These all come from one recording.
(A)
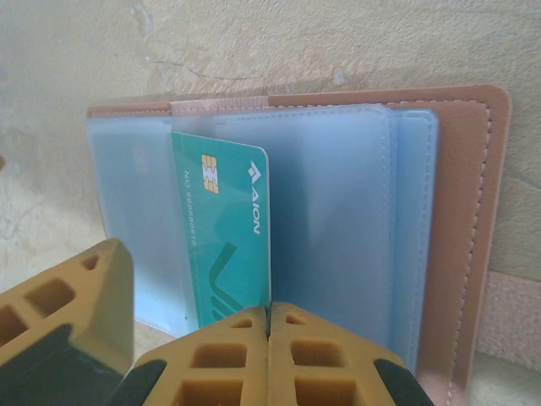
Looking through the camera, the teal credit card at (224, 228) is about 0.10 metres away.
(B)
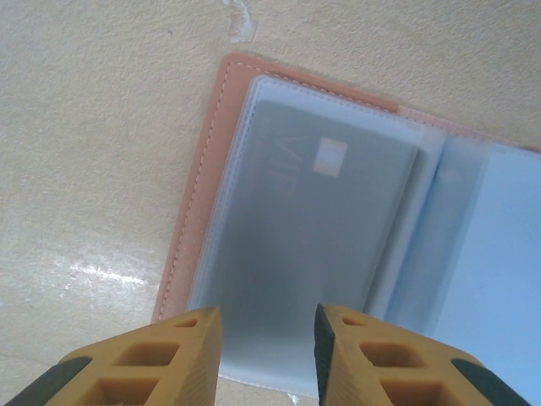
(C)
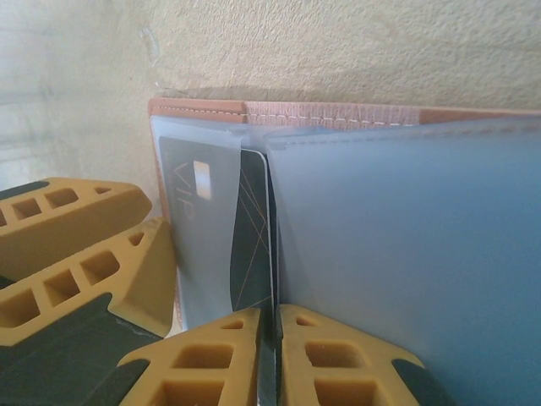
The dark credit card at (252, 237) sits 0.09 metres from the camera.
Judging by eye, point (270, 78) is 0.08 metres from the camera.
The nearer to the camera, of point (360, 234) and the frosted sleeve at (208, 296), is point (360, 234).
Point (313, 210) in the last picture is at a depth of 0.08 metres.
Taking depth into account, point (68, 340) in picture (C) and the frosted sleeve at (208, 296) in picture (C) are 0.04 metres apart.
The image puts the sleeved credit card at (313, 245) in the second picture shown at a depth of 0.10 metres.
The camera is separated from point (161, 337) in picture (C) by 0.12 metres.
